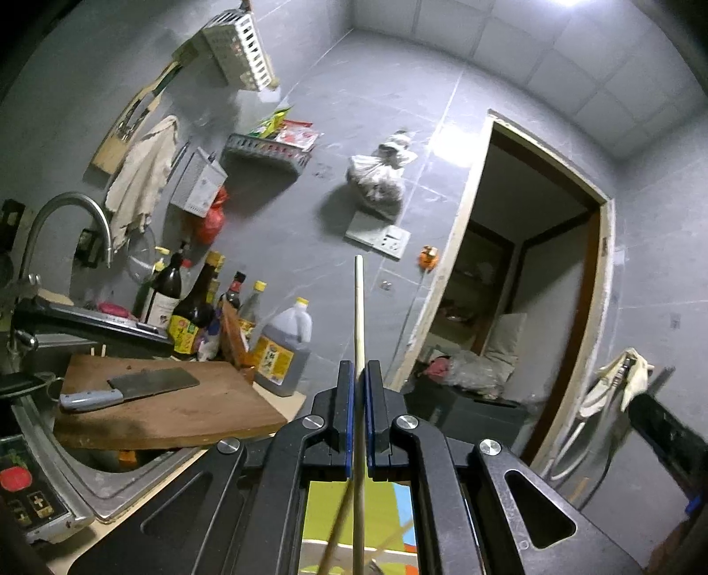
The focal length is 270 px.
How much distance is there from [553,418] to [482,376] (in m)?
0.466

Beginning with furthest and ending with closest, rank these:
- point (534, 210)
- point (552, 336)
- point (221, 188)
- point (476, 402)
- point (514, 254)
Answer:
point (514, 254) → point (534, 210) → point (552, 336) → point (476, 402) → point (221, 188)

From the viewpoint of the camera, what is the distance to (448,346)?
6.763 ft

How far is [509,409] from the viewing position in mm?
1111

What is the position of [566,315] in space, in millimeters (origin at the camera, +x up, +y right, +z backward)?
(-88, 1132, -1136)

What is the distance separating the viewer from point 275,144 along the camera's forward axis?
2.195 feet

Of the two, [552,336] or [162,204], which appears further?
[552,336]

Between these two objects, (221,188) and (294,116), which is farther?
(294,116)

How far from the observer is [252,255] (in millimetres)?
759

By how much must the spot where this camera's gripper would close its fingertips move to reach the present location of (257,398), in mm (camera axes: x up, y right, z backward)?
(-146, -178, -316)

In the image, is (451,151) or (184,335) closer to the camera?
(184,335)

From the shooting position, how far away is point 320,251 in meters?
0.762

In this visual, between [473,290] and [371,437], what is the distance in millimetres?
2216

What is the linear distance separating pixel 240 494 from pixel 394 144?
82.7cm

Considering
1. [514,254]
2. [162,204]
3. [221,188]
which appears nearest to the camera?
[162,204]

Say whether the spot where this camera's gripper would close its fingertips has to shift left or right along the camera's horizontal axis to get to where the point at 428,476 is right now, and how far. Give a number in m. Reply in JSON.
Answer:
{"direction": "right", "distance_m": 0.018}

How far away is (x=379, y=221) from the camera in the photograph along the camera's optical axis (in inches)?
30.03

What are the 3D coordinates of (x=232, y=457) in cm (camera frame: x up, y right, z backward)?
(-4.3, -3.3, -5.9)

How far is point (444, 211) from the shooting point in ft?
2.563

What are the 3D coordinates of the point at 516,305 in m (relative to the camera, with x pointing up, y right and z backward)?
(-0.052, 1.175, -1.740)

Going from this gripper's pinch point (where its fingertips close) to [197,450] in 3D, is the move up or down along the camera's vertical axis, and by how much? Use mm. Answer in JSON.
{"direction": "down", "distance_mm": 175}

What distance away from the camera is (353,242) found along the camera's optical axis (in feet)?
2.512

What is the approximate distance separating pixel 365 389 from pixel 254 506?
0.217 feet

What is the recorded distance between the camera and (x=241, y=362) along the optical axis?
575mm

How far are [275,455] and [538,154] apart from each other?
132.2 centimetres

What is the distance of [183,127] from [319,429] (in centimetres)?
74.3

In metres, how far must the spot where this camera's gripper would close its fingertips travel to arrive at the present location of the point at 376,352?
0.633
